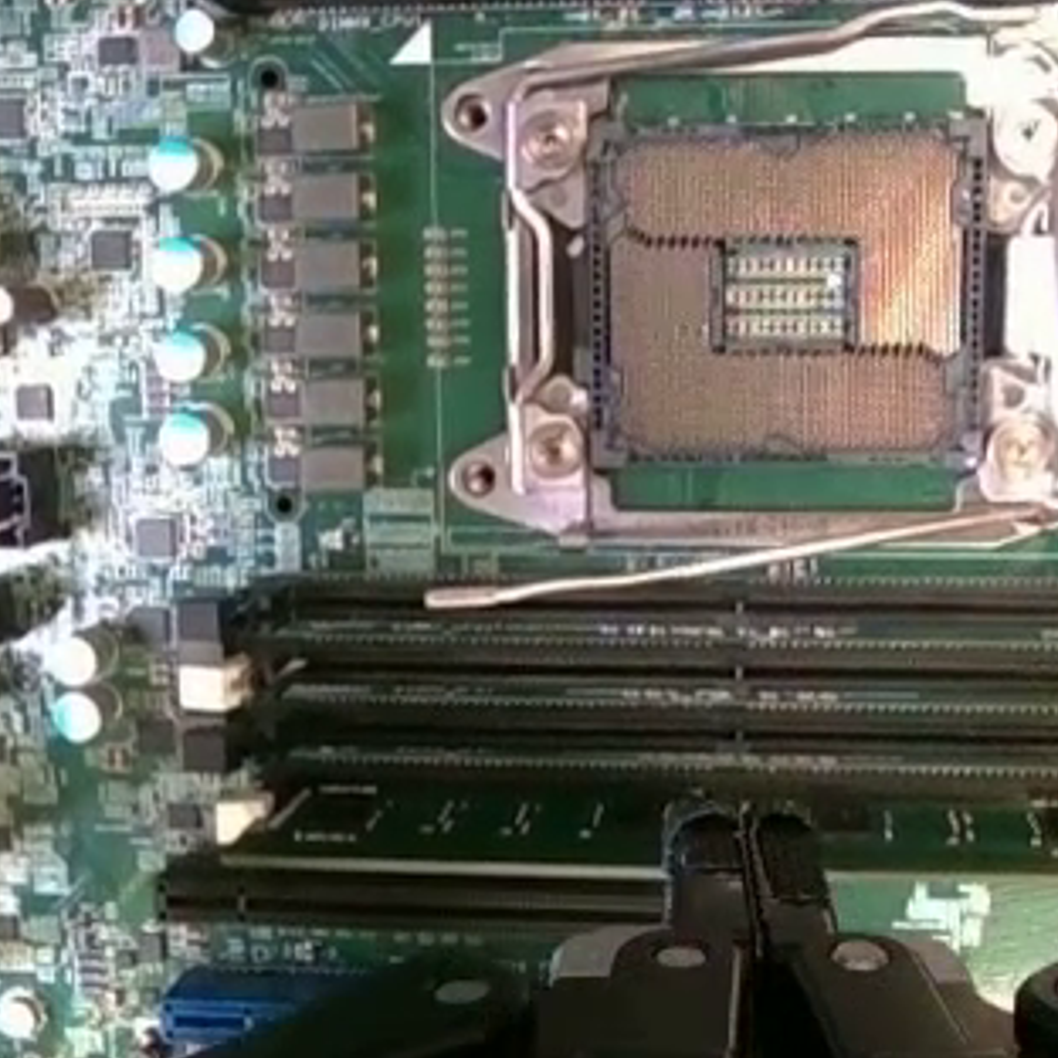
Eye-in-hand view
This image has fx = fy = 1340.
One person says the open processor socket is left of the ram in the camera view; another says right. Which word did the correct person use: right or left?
right
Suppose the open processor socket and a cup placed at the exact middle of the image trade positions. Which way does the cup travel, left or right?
right
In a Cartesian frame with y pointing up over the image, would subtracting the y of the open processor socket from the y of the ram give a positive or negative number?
negative
